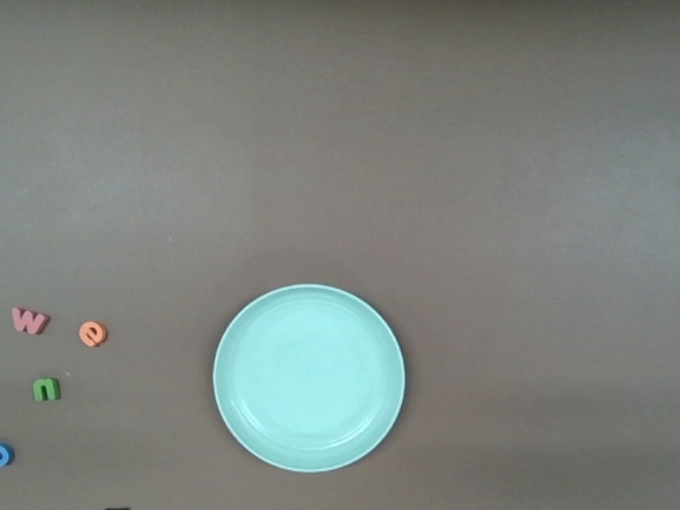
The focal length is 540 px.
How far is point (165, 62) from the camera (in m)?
0.543
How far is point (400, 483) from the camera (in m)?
0.587
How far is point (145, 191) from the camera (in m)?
0.559
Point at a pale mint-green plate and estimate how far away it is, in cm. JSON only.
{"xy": [308, 376], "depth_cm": 57.2}
